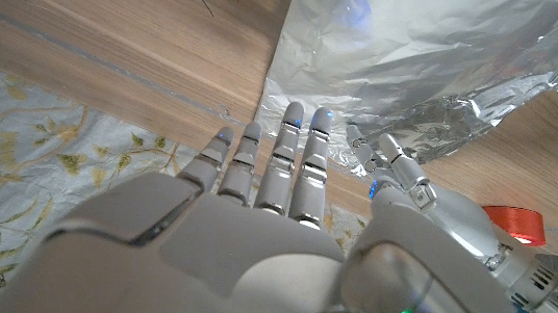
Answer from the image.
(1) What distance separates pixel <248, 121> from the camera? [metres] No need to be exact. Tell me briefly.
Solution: Depth: 0.38 m.
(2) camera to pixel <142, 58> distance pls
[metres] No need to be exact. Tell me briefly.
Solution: 0.31 m from the camera.
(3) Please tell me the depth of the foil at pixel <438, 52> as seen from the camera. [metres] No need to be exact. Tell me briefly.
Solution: Close to 0.17 m.
